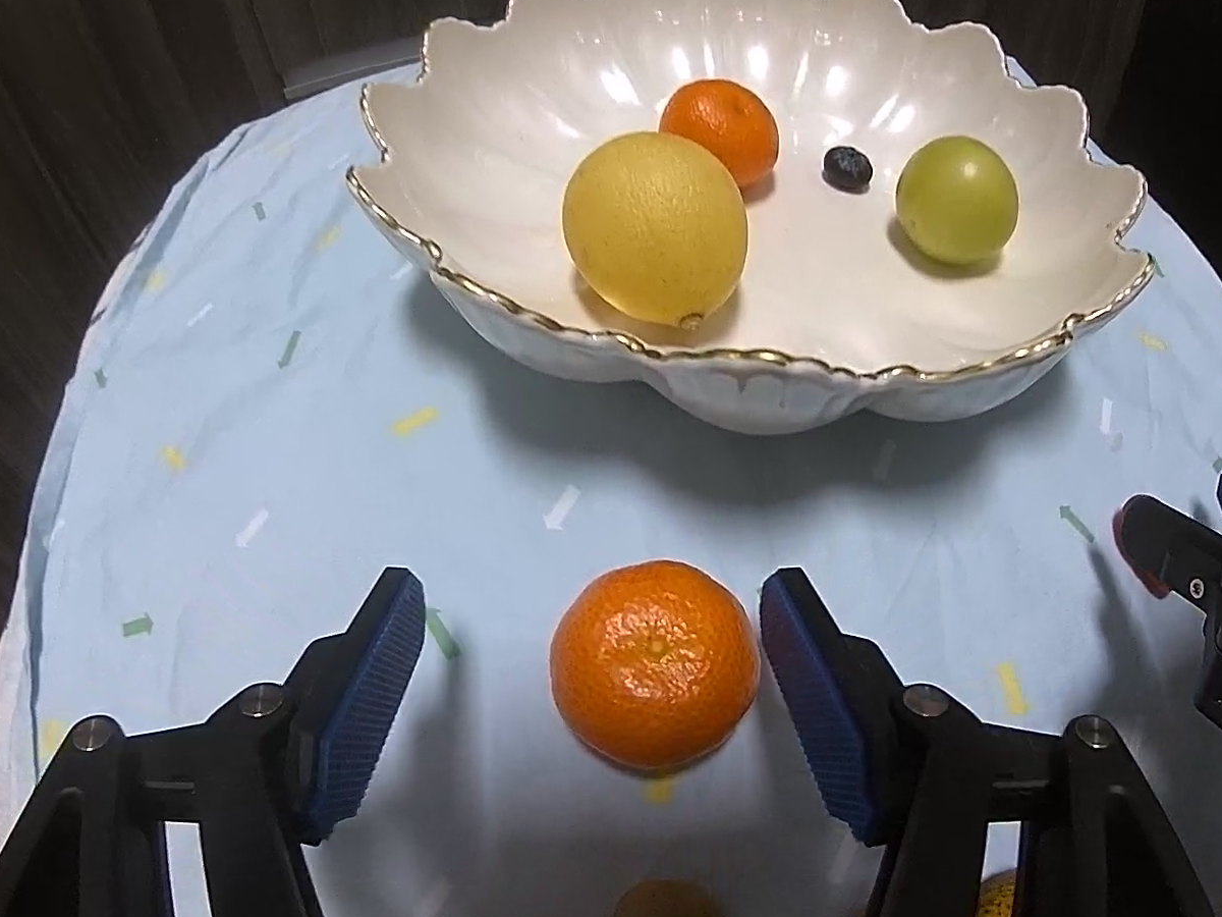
(1) Which half, top or bottom, does the blueberry occupy after the frame is given a three-quarter turn clockwise?
Solution: top
(2) Moving rightward in the image from the lemon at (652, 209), is the gripper heading toward or away from the blueberry?
Solution: toward
(3) If a cursor that belongs on the green fruit at (957, 191) sat on the lemon instead, which way would it be off, right or left?
Solution: left
